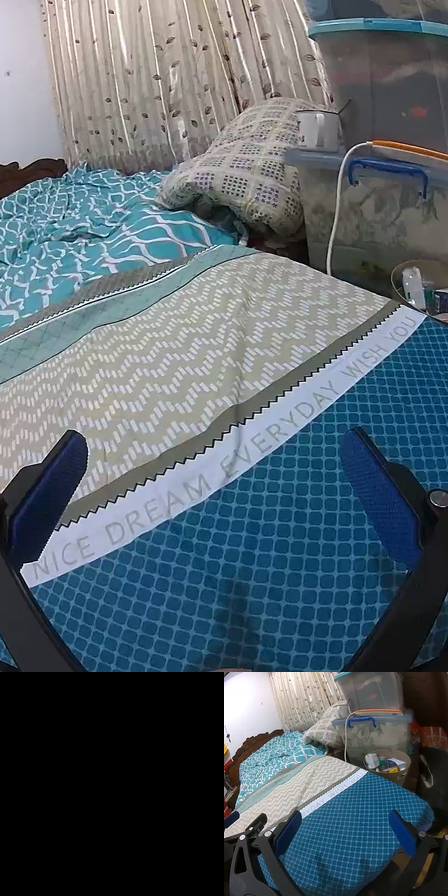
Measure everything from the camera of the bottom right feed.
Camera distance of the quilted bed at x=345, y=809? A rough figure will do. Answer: approximately 28 cm
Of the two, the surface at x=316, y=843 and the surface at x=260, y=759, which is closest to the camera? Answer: the surface at x=316, y=843
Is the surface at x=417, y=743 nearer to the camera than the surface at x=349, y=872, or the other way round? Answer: the surface at x=349, y=872
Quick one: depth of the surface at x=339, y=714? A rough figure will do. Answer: approximately 50 cm
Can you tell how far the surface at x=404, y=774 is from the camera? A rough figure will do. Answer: approximately 36 cm
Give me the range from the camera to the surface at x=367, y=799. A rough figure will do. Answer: approximately 28 cm
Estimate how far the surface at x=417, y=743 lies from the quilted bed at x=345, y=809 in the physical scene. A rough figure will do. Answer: approximately 107 cm
